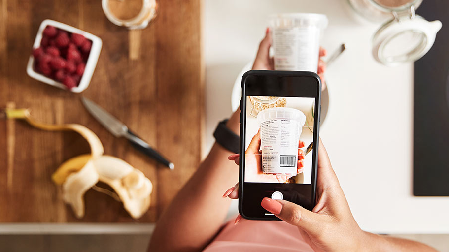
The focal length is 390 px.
**Question:** the black phone case how wide
No need to be exact.
**Answer:** Roughly 8 cm

**Question:** the white bowl at x=88, y=62 how wide
No need to be exact.
**Answer:** Roughly 10 cm

**Question:** the smartphone how wide
No need to be exact.
**Answer:** Roughly 8 cm

**Question:** the kitchen knife how wide
No need to be exact.
**Answer:** Roughly 2 cm

**Question:** the bowl of raspberries at x=63, y=55 how wide
No need to be exact.
**Answer:** Roughly 10 cm

